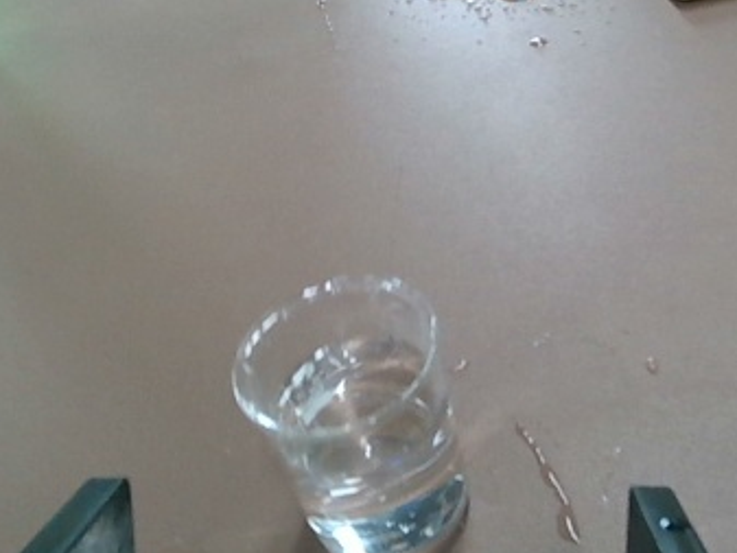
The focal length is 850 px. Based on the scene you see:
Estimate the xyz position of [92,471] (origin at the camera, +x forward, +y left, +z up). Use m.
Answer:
(0.273, 0.084, -0.059)

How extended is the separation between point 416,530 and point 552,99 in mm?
225

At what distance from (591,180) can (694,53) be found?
10.8 cm

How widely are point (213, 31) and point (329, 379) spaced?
34.3 centimetres

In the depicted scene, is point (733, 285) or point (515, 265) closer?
point (733, 285)

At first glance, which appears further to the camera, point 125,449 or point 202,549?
point 125,449

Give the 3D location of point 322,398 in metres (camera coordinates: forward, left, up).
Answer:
(0.234, 0.012, -0.032)

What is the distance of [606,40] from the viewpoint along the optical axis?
40.4 centimetres

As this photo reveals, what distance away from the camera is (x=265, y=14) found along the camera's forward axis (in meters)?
0.52

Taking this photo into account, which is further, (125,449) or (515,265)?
(515,265)

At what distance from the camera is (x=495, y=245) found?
0.31m

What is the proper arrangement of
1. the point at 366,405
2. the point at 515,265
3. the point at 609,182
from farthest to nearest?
1. the point at 609,182
2. the point at 515,265
3. the point at 366,405

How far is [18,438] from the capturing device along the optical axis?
0.29 metres

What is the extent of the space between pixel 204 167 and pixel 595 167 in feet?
0.59

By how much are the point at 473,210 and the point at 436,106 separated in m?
0.09

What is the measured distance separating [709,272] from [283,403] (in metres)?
0.15

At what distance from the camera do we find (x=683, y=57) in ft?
1.23

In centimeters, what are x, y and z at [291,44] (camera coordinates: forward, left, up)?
(47.9, 4.3, 13.3)

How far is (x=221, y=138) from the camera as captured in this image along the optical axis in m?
0.41

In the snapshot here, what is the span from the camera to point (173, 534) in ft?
0.81

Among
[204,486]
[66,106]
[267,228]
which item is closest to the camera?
[204,486]

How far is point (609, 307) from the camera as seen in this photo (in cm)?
27.2

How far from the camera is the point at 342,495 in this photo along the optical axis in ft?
0.67
